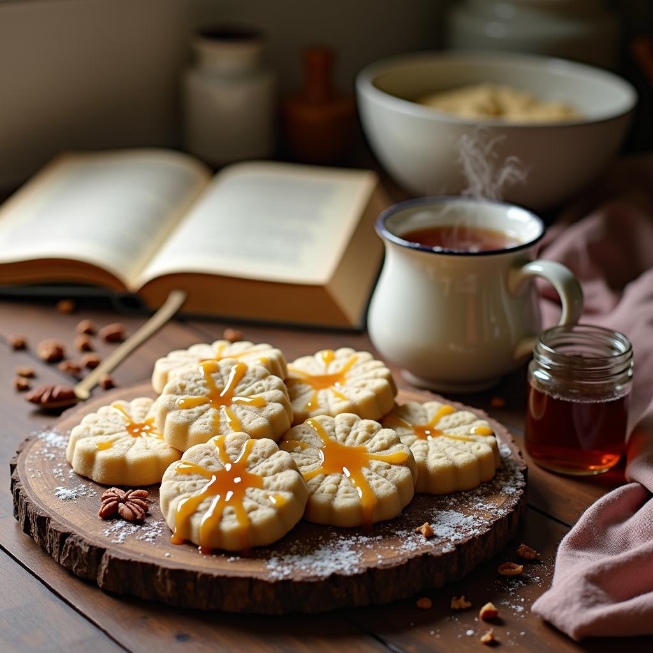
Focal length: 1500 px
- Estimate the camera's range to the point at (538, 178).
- about 97.6 cm
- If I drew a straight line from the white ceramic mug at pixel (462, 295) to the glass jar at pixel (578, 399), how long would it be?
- about 9.6 cm
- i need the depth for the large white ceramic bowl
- about 95.4 cm
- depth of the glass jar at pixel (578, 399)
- about 72.2 cm
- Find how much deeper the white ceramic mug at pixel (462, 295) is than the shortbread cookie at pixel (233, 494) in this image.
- about 13.6 cm
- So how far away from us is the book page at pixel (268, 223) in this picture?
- about 95.0 cm
